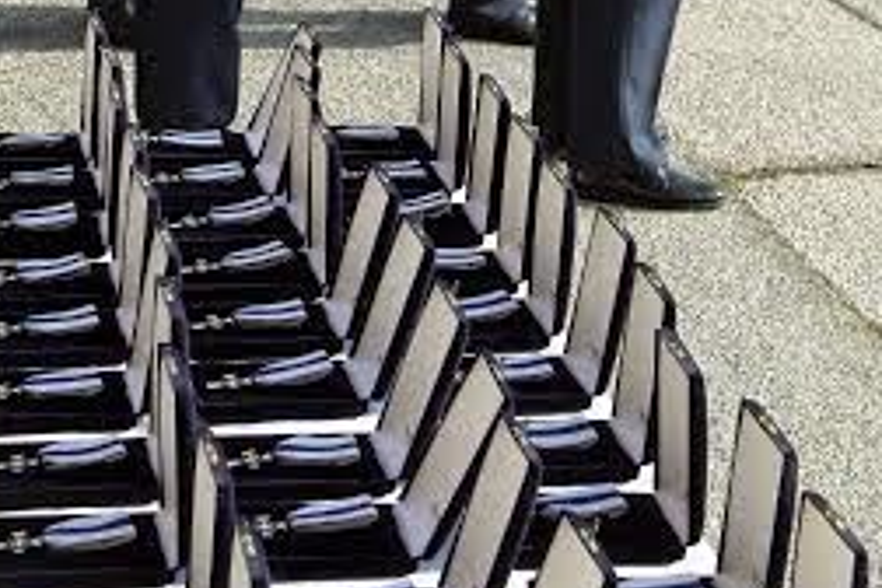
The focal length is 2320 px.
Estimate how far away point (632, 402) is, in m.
2.322
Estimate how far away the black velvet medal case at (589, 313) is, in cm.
244.7
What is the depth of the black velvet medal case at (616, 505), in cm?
218.8
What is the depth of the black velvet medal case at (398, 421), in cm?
226.4
